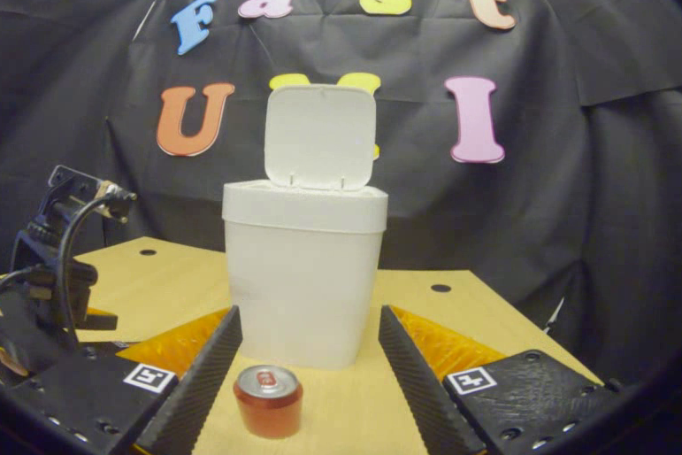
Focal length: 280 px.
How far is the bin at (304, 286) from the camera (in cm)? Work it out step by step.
Real size ≈ 18.6 cm
Edges: (224, 220), (384, 230)
Size in the image = √((384 − 224)² + (230 − 220)²) = 160 px
Depth = focal length × real size / size in the image = 280 × 18.6 / 160 = 32.5 cm
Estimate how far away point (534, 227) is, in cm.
67.1
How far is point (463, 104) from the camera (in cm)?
71.4
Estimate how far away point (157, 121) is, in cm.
93.2
